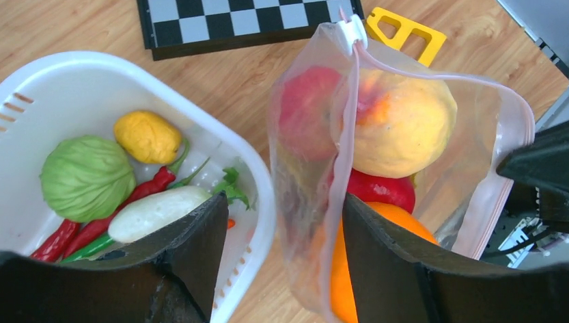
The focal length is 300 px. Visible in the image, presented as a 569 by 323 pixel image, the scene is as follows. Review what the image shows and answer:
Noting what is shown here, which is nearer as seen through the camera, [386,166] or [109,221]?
[386,166]

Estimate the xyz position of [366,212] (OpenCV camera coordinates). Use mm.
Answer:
(32, 20, 114)

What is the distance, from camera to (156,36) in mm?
403

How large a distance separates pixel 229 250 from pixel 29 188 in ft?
0.82

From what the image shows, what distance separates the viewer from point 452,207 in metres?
0.18

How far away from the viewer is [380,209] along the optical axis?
0.569 ft

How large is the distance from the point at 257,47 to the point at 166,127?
0.613 ft

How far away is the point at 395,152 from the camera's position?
16.2 cm

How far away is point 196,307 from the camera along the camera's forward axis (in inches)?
3.82

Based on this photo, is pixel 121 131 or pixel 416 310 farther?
pixel 121 131

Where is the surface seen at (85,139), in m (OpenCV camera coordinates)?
(-0.226, -0.025, 0.336)

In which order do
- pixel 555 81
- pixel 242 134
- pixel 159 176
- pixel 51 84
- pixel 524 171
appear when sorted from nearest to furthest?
pixel 524 171
pixel 51 84
pixel 159 176
pixel 242 134
pixel 555 81

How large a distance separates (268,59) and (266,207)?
26.3 cm

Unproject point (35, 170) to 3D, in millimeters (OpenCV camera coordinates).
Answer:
(-287, 11, 338)

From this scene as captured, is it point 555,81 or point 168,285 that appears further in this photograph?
point 555,81

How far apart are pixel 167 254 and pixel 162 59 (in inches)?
16.78

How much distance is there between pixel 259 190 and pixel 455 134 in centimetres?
17.7

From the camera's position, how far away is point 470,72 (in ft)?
1.60

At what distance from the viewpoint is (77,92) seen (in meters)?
0.31

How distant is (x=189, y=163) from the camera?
419mm

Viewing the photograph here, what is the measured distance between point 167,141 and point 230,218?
13.7cm

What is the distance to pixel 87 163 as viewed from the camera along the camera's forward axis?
319 millimetres

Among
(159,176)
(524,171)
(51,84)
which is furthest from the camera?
(159,176)
